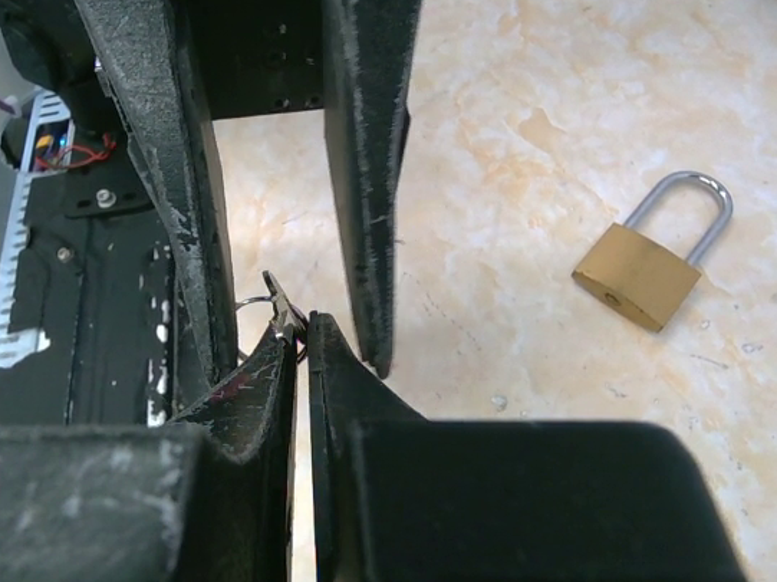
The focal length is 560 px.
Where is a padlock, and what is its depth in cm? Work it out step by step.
Position in the image: (631, 273)
Opposite edges: (630, 218), (700, 274)
Size in the image = √((700 − 630)² + (274 − 218)²) = 90 px
Physical size ≈ 5.4 cm
Distance = focal length × physical size / size in the image = 560 × 5.4 / 90 = 33.6 cm
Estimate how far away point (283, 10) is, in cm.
13.2
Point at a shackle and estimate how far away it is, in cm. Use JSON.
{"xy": [682, 177], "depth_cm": 36.6}
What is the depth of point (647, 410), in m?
0.306
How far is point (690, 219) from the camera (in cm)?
35.6
